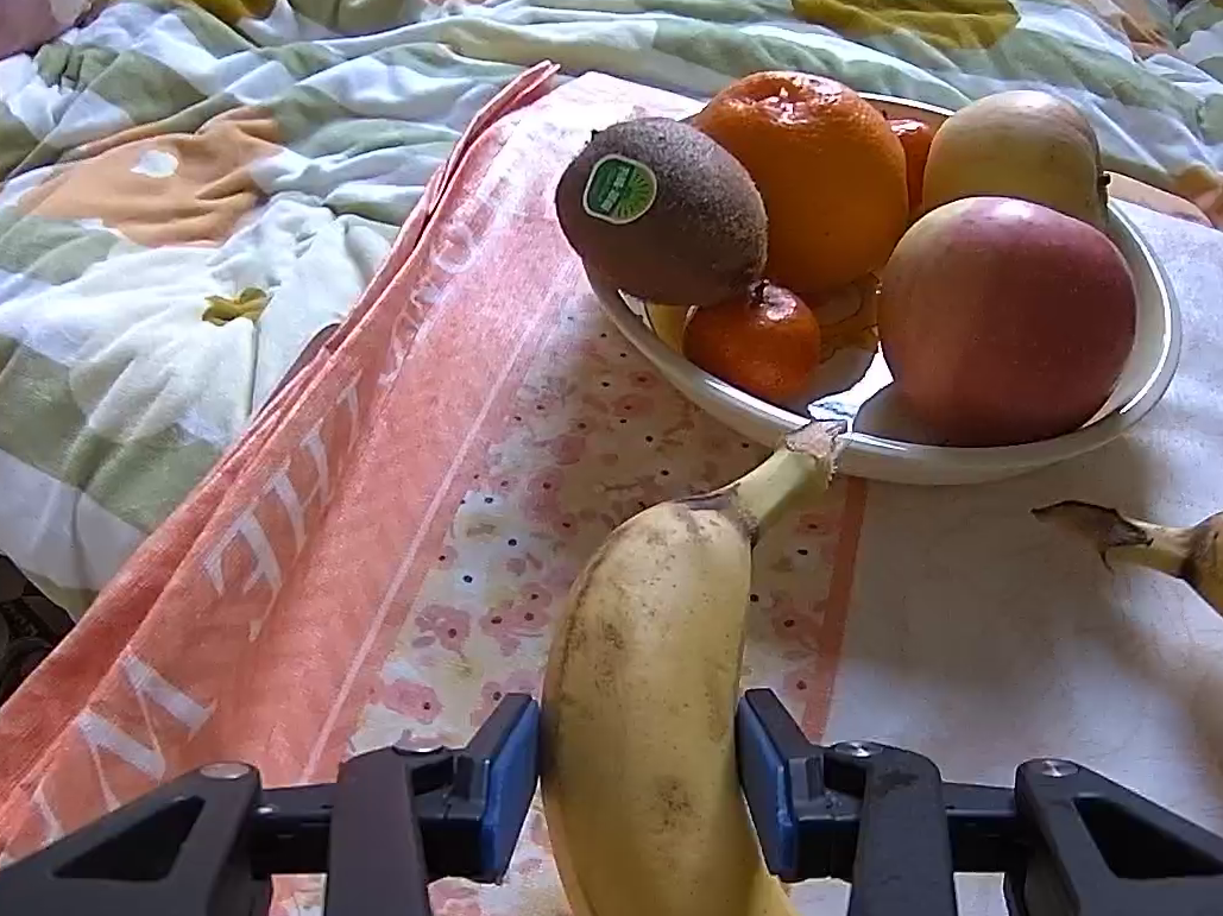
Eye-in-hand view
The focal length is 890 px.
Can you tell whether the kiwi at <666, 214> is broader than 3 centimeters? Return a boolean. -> True
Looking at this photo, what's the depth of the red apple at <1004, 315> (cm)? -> 20.3
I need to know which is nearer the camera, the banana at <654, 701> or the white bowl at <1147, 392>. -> banana
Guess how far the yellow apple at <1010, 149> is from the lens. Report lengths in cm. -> 24.5
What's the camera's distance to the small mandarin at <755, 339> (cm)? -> 23.9
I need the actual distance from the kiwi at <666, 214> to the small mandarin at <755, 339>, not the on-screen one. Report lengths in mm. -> 43
